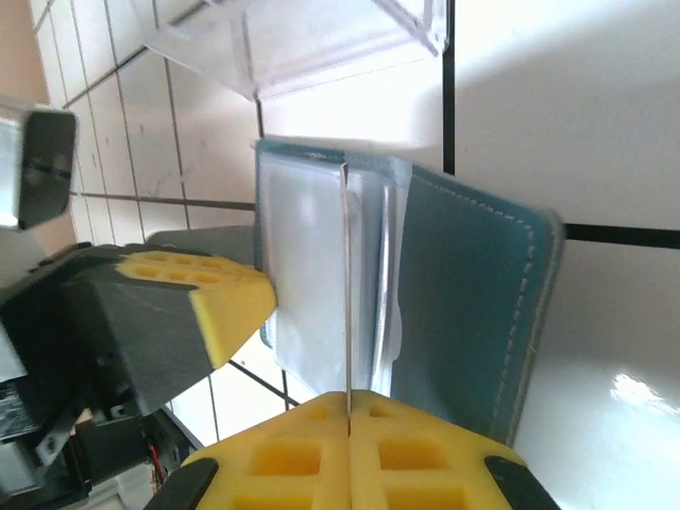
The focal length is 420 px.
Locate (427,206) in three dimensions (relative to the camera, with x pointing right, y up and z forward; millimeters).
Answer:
(26, 16, 123)

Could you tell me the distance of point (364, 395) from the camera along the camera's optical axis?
0.085 metres

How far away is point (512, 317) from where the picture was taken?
0.352 ft

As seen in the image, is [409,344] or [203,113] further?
[203,113]

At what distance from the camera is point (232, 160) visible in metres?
0.215

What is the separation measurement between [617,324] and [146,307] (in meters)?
0.148

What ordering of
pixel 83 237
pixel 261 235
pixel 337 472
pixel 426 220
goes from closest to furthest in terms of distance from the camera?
1. pixel 337 472
2. pixel 426 220
3. pixel 261 235
4. pixel 83 237

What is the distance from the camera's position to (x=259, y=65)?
18.0cm

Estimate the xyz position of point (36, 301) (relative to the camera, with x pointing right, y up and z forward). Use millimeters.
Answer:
(-105, -14, 143)

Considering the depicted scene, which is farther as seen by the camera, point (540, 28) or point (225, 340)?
point (225, 340)

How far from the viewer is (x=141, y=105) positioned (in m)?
0.297

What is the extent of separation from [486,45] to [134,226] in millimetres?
341

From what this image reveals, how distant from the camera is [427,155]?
0.416 ft

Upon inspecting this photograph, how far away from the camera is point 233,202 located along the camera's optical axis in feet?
0.733

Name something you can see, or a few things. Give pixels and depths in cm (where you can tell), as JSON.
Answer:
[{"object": "clear box", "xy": [287, 43]}, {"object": "card holder", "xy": [478, 298], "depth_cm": 11.4}]

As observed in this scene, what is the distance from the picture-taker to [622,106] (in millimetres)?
88

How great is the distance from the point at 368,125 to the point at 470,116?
0.127 feet

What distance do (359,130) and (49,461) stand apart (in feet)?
0.520
